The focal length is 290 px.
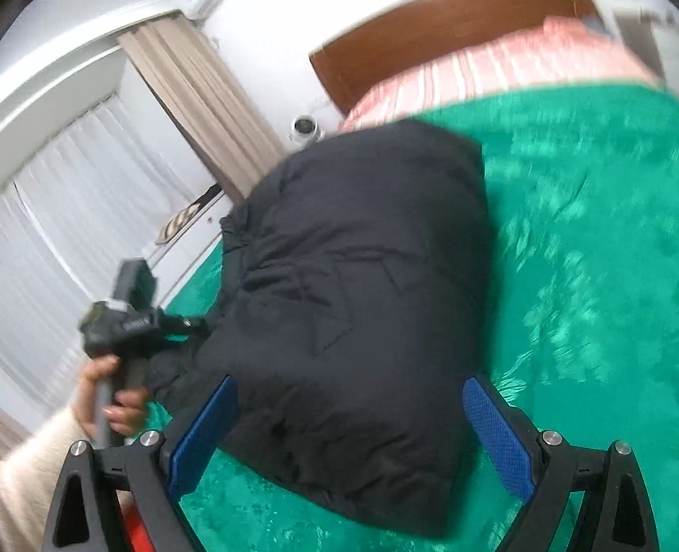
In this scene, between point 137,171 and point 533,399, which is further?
point 137,171

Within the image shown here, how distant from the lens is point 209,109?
1.82m

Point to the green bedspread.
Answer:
(604,277)

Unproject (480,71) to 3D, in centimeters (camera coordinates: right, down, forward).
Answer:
(60.3, -91.4, 91.4)

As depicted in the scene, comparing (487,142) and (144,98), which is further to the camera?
(144,98)

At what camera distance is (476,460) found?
5.35 inches

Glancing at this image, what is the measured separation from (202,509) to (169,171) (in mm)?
2692

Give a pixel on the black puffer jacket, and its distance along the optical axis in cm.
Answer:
(359, 300), 16.4 cm

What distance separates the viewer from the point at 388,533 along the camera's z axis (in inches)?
4.95

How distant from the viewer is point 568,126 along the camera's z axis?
0.35 meters

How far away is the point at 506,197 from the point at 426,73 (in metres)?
1.32

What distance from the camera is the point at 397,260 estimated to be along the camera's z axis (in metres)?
0.17

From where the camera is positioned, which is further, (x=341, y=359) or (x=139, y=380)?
(x=139, y=380)

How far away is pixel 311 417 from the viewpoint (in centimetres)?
14.0

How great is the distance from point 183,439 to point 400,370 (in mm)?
104

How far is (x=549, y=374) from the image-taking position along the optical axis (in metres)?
0.15

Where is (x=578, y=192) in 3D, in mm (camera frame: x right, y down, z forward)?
(274, -104, 238)

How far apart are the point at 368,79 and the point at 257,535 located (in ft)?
6.75

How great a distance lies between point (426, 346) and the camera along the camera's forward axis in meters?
0.14
